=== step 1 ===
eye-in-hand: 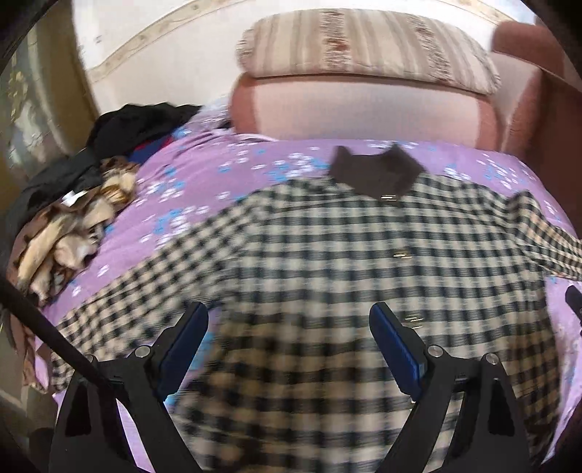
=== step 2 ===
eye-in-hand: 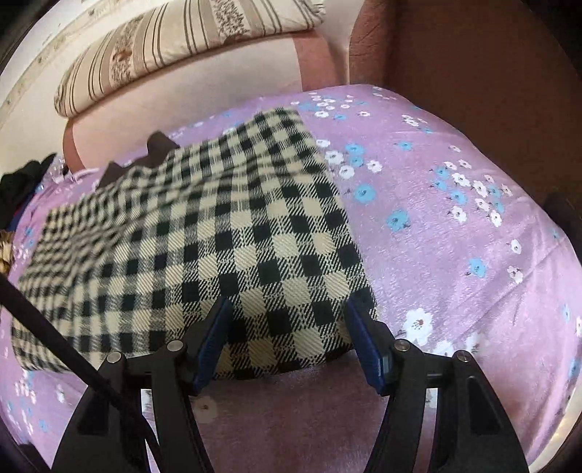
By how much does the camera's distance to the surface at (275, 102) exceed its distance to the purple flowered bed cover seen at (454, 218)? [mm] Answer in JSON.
{"answer_mm": 227}
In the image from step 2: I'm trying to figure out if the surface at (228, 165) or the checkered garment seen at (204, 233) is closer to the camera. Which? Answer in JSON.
{"answer": "checkered garment seen at (204, 233)"}
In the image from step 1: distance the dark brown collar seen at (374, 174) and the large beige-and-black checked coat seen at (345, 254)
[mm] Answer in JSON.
{"answer_mm": 174}
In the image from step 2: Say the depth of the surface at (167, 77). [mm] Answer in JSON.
{"answer_mm": 355}
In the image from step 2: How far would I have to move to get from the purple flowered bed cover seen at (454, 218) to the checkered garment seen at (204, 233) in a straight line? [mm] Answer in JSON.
{"answer_mm": 221}
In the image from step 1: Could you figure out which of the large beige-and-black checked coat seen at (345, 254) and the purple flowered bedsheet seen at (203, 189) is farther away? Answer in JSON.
{"answer": "purple flowered bedsheet"}
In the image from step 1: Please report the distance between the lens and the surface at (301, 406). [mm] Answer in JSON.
{"answer_mm": 146}
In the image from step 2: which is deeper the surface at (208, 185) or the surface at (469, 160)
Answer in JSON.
{"answer": "surface at (469, 160)"}
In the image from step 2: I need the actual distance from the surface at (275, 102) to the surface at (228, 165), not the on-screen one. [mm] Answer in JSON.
{"answer_mm": 266}
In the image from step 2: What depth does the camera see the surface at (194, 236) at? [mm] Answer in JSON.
{"answer_mm": 149}
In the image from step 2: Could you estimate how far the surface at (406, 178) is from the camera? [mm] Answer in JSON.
{"answer_mm": 214}
